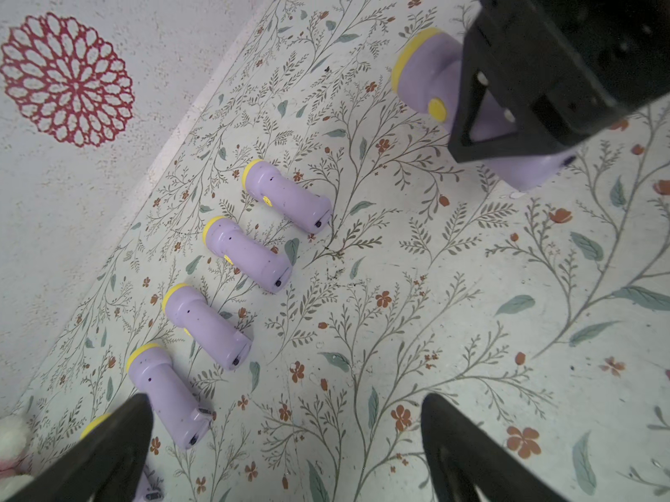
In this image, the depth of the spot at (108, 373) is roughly 0.373 m.
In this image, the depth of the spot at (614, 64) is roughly 0.105 m.
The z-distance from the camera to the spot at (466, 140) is 0.203 m.
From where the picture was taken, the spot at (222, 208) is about 0.397 m away.
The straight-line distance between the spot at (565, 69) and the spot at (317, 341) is 0.239 m.
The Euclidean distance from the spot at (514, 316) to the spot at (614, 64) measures 0.165 m.
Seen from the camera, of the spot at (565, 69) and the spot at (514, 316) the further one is the spot at (514, 316).
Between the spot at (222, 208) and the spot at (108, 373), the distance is 0.287 m.
